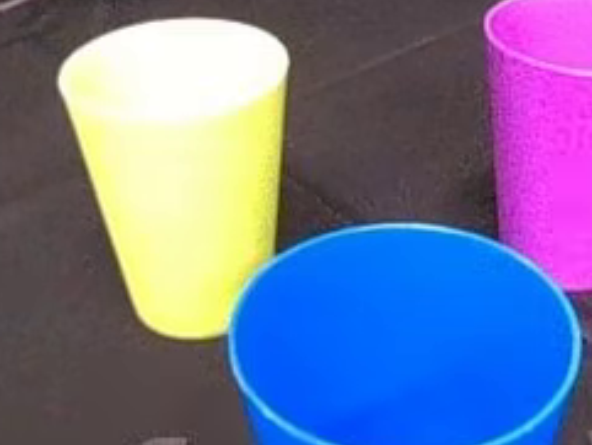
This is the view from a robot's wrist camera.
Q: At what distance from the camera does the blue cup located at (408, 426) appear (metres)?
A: That's 0.226 m.
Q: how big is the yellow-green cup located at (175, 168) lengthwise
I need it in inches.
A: 3.8 in.
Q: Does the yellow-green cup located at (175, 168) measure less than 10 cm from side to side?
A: Yes
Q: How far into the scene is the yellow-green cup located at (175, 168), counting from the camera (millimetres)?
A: I'd estimate 251 mm.
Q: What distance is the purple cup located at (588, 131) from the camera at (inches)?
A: Depth: 10.7 in.
